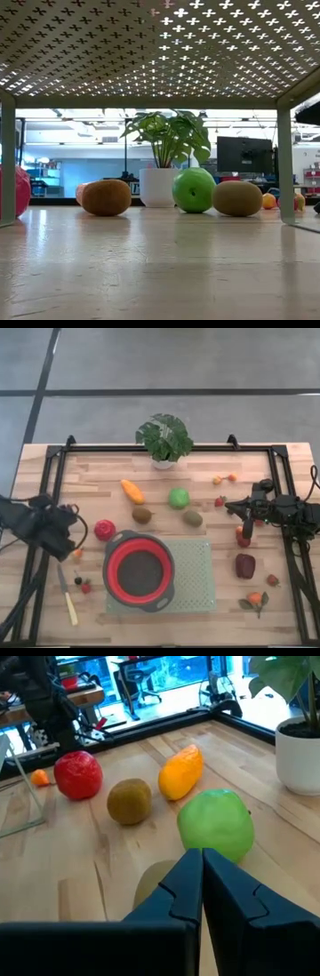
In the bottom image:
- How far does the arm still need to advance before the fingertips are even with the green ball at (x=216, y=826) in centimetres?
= 14.7
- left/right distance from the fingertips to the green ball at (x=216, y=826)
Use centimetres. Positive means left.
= -2.4
